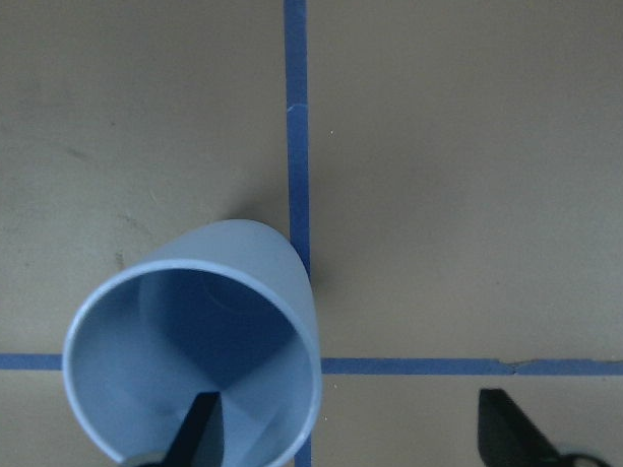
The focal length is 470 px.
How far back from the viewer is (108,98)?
0.735 feet

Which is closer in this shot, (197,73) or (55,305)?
(197,73)

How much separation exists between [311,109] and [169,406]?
142 mm

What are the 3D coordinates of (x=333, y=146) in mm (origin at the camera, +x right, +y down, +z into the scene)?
(11, -42, 227)

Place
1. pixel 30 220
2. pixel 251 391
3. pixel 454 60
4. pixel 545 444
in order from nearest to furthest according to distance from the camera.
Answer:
1. pixel 545 444
2. pixel 251 391
3. pixel 454 60
4. pixel 30 220

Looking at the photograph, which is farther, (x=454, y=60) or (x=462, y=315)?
(x=462, y=315)

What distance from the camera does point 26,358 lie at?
262 mm

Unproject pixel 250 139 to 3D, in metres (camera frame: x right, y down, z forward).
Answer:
(-0.029, -0.045, 0.227)

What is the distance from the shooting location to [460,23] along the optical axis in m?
0.21

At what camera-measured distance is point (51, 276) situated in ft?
0.81

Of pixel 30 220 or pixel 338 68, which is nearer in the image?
pixel 338 68

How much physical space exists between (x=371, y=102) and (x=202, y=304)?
0.422 feet

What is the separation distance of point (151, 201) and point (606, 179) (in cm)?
22.2

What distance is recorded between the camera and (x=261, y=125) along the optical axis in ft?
0.74

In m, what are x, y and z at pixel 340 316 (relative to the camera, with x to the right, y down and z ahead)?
(0.016, 0.044, 0.249)

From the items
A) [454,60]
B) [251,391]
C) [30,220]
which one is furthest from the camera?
[30,220]

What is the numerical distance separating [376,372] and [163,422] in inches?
4.93

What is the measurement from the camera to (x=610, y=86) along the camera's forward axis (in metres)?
0.22

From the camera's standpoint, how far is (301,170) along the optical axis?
0.755 feet

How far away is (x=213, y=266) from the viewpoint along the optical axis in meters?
0.13

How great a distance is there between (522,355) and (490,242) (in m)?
0.07

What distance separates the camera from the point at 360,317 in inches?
9.81

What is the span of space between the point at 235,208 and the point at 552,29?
16.8 centimetres
